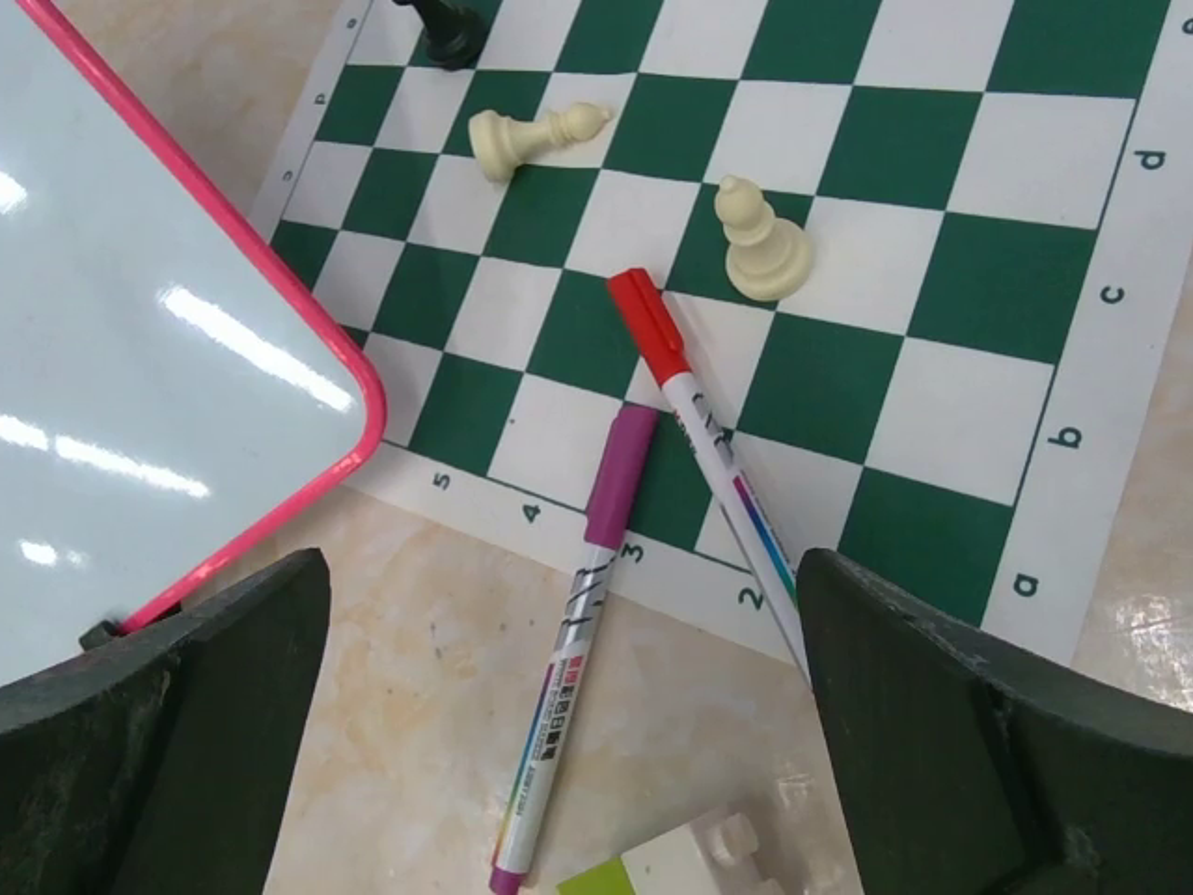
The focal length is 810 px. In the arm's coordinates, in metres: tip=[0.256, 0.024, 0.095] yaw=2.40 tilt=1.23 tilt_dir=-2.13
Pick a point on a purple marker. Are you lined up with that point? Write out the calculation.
Purple marker: at (580, 634)
Going straight down, the gripper lands at: (708, 614)
Error right in the image ≈ -0.035 m
Error up in the image ≈ -0.005 m
Image right, in the arm's axes = (cos(yaw), sin(yaw)) = (cos(2.40), sin(2.40)) = (-0.737, 0.675)
Image up, in the arm's axes = (-sin(yaw), cos(yaw)) = (-0.675, -0.737)
Move = error right · image right + error up · image up = -0.035 · (-0.737, 0.675) + (-0.005) · (-0.675, -0.737) = (0.029, -0.020) m
Goal = tip + move = (0.256, 0.024) + (0.029, -0.020) = (0.285, 0.004) m
Distance to move = √(0.029² + (-0.020)²) = 0.035 m
Lined up (within 0.02 m)? 0.035 ≥ 0.02, so no
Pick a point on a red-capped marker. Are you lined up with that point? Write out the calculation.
Red-capped marker: at (692, 431)
Going straight down, the gripper lands at: (708, 614)
Error right in the image ≈ 0.002 m
Error up in the image ≈ 0.049 m
Image right, in the arm's axes = (cos(yaw), sin(yaw)) = (cos(2.40), sin(2.40)) = (-0.737, 0.675)
Image up, in the arm's axes = (-sin(yaw), cos(yaw)) = (-0.675, -0.737)
Move = error right · image right + error up · image up = 0.002 · (-0.737, 0.675) + 0.049 · (-0.675, -0.737) = (-0.035, -0.035) m
Goal = tip + move = (0.256, 0.024) + (-0.035, -0.035) = (0.221, -0.011) m
Distance to move = √((-0.035)² + (-0.035)²) = 0.049 m
Lined up (within 0.02 m)? 0.049 ≥ 0.02, so no
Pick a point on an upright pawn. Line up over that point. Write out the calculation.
Upright pawn: at (763, 243)
Going straight down, the gripper lands at: (708, 614)
Error right in the image ≈ 0.028 m
Error up in the image ≈ 0.095 m
Image right, in the arm's axes = (cos(yaw), sin(yaw)) = (cos(2.40), sin(2.40)) = (-0.737, 0.675)
Image up, in the arm's axes = (-sin(yaw), cos(yaw)) = (-0.675, -0.737)
Move = error right · image right + error up · image up = 0.028 · (-0.737, 0.675) + 0.095 · (-0.675, -0.737) = (-0.085, -0.051) m
Goal = tip + move = (0.256, 0.024) + (-0.085, -0.051) = (0.171, -0.027) m
Distance to move = √((-0.085)² + (-0.051)²) = 0.099 m
Already lined up (within 0.02 m)? 0.099 ≥ 0.02, so no
